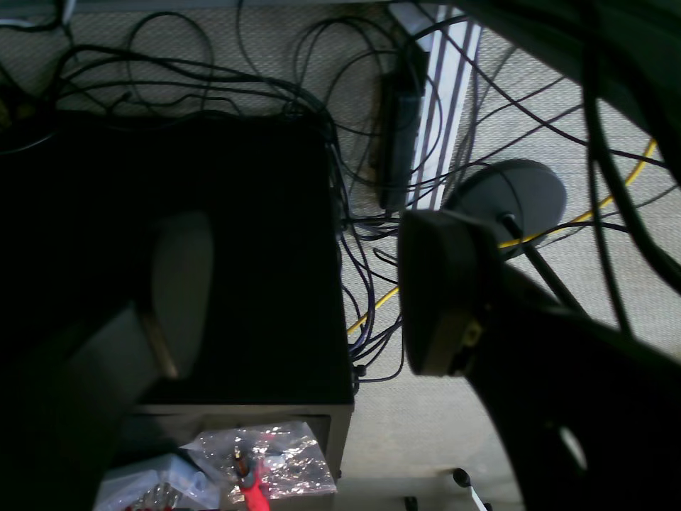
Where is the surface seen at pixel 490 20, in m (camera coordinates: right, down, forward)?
(0.124, -0.195, 0.329)

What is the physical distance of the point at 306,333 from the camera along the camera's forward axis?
0.294m

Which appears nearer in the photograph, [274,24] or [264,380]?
[264,380]

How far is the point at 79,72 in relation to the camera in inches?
22.27

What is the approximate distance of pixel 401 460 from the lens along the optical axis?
1437 millimetres

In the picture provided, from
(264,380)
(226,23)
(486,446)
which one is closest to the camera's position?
(264,380)

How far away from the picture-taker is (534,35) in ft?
0.899

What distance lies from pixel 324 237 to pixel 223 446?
0.201 meters

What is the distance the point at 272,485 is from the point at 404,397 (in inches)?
38.38

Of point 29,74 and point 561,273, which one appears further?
point 561,273

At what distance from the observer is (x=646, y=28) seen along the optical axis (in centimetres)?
18.9

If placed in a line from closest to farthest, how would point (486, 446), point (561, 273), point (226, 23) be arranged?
point (226, 23), point (561, 273), point (486, 446)

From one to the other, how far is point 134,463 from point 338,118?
21.29 inches

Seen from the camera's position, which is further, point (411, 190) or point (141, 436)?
point (411, 190)

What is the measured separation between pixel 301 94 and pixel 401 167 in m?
0.200

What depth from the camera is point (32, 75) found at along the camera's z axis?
22.27 inches

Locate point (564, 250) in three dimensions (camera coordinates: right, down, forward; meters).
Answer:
(0.483, -0.011, 0.867)

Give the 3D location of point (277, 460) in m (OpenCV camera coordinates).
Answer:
(-0.049, 0.159, 0.294)

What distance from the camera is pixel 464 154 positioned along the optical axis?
0.706 m

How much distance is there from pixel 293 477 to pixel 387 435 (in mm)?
1140

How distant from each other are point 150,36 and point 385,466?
1.517m

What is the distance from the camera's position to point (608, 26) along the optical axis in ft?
0.695

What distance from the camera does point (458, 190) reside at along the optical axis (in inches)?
29.42
